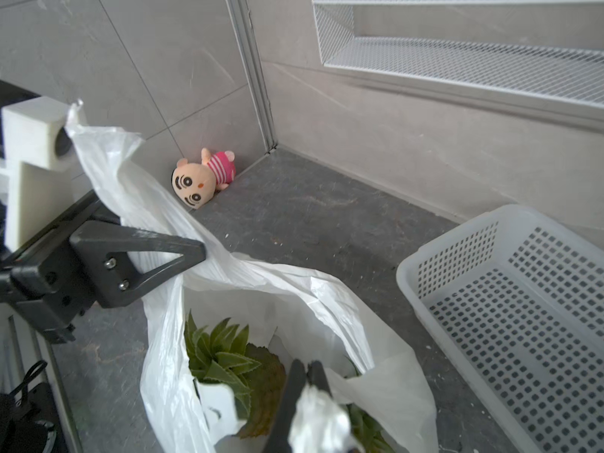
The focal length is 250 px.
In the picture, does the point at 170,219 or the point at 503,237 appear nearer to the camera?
the point at 170,219

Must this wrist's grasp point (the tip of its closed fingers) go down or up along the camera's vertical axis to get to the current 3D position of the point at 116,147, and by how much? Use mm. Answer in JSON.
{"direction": "up", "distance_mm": 88}

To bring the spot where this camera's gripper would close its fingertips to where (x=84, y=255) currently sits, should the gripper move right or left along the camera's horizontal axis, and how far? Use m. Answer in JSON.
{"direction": "left", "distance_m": 0.149}

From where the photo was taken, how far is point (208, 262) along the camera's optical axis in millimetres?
210

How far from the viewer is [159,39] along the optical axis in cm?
56.6

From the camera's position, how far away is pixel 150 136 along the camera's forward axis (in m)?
0.626

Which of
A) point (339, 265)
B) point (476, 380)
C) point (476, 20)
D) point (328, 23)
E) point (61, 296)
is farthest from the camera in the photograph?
point (339, 265)

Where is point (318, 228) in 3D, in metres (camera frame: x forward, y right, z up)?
(0.583, 0.039, -0.004)

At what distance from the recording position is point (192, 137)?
69.7 centimetres

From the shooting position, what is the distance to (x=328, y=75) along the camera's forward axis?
0.580m

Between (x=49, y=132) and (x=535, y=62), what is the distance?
468 millimetres

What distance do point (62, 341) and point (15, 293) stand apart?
0.046 m

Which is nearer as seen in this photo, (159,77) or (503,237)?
(503,237)

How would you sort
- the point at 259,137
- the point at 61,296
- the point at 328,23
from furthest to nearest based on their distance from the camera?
the point at 259,137, the point at 328,23, the point at 61,296

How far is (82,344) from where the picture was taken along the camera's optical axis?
0.503 m

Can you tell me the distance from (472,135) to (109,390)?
2.445 ft

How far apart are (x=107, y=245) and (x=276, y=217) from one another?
46.0 centimetres

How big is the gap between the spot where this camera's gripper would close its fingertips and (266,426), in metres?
0.124

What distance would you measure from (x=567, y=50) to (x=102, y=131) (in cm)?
47.7

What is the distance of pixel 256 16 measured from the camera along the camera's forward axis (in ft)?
2.058

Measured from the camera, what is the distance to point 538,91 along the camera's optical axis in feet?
0.870

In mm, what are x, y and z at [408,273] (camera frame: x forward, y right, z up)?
(366, 156, -65)

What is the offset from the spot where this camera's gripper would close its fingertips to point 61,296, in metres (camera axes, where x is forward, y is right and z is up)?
(0.074, -0.159, 0.009)

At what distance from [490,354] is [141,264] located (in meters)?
0.461

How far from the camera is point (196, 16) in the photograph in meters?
0.594

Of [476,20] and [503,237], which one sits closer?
[476,20]

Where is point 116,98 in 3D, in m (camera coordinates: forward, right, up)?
(0.554, -0.393, 0.253)
